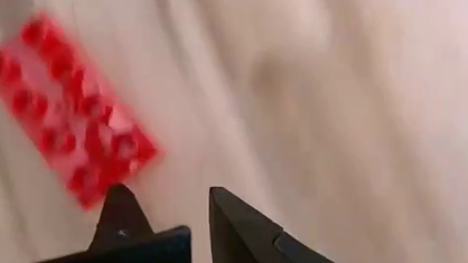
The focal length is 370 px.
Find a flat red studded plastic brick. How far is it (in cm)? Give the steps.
Pixel: (68, 110)
Edges: (9, 40), (123, 180)
Size in the image = √((123 - 9)² + (180 - 40)²) = 181 px
Physical size ≈ 7.0 cm
Distance from the camera = focal length · physical size / size in the image = 370 · 7.0 / 181 = 14.3 cm
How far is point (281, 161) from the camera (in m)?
0.131
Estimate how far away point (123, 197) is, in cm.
9.0
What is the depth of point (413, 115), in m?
0.129
